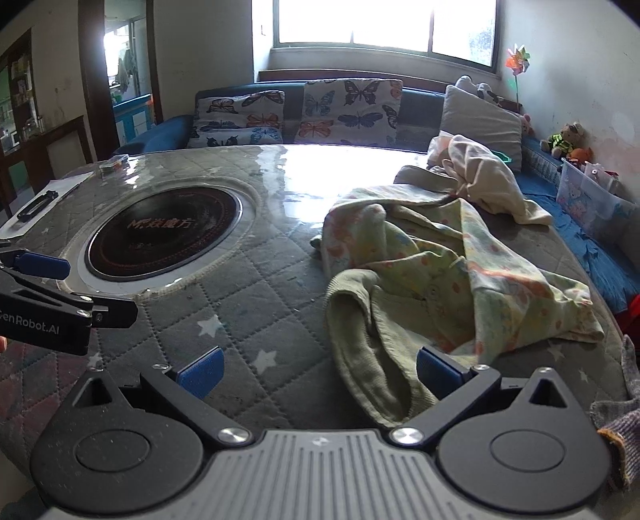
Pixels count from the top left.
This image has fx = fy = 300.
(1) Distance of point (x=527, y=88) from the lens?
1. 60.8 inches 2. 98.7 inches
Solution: 1
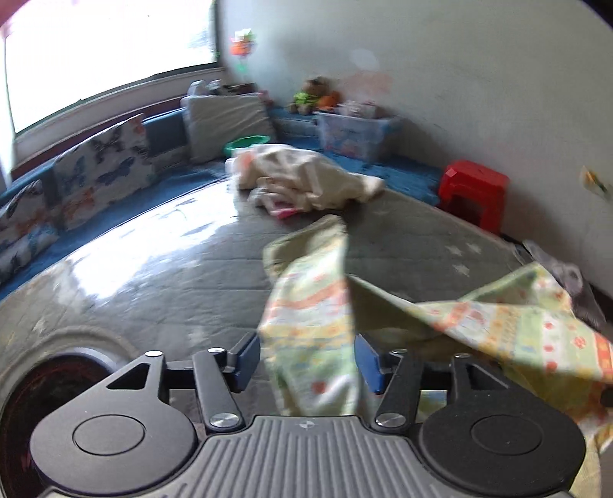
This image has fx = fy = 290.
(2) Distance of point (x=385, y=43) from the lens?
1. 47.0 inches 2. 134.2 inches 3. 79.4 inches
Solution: 1
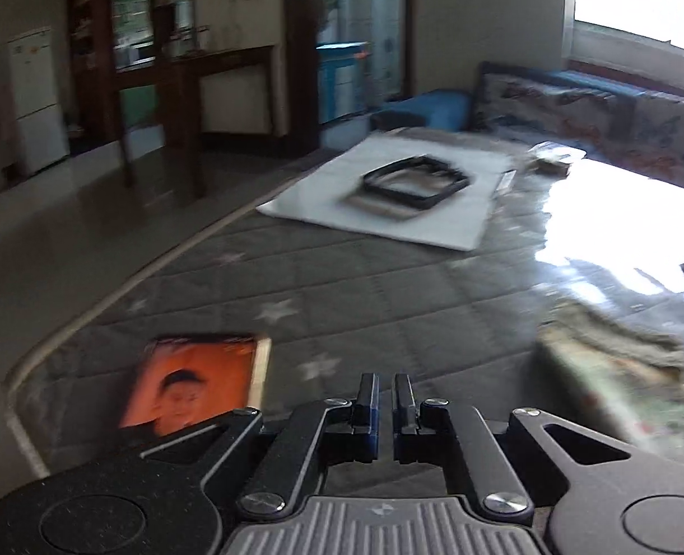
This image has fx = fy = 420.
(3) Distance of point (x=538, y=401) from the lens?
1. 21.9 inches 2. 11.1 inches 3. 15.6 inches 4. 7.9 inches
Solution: 4
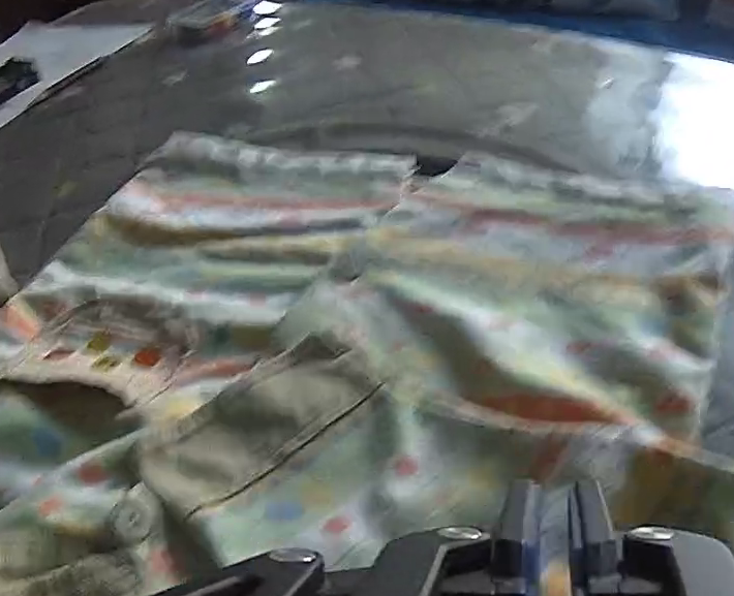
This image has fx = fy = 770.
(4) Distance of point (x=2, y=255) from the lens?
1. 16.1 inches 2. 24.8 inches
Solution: 1
